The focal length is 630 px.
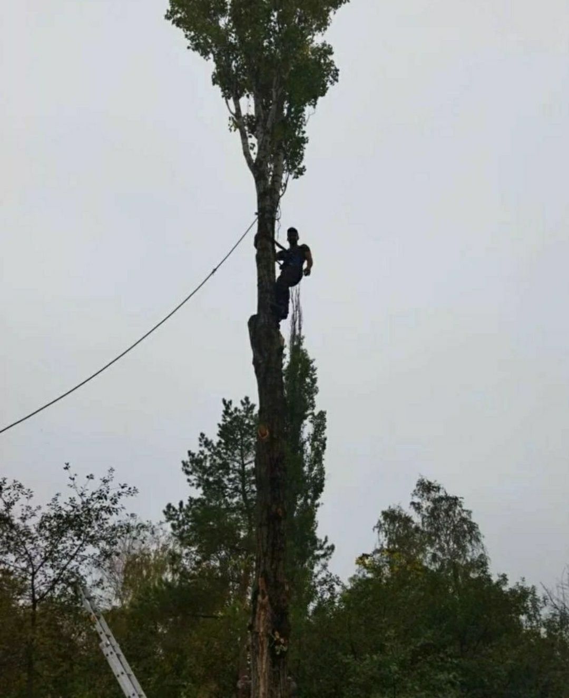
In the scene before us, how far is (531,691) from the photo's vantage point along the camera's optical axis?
12859 mm

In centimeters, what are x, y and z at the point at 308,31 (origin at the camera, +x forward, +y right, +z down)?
(813, 32, -409)

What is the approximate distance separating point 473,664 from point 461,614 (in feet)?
5.45

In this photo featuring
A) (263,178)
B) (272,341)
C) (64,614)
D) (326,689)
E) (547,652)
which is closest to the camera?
(272,341)

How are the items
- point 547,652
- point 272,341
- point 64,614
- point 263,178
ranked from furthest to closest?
point 547,652, point 64,614, point 263,178, point 272,341

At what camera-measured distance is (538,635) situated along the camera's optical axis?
14258 mm

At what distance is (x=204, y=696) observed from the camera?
476 inches

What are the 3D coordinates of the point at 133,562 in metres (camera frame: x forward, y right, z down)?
(22.75, -5.47, 7.73)

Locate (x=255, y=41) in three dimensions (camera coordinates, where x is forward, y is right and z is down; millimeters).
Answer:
(7500, -342, -3657)

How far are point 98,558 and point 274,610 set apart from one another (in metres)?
5.67

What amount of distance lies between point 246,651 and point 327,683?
196 centimetres

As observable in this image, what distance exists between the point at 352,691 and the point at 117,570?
15.4 meters

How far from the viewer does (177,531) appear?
54.2 ft

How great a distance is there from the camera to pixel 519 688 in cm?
1298

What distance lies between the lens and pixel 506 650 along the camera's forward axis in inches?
519

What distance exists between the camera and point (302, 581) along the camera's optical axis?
14148mm

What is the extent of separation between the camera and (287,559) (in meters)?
15.2

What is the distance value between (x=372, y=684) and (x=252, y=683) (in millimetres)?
6398

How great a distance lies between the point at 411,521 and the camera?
27.6 meters

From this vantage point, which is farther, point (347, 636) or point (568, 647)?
point (568, 647)

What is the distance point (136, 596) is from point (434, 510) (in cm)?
1570

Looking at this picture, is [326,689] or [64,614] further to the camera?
[326,689]

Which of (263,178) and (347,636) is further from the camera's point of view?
(347,636)
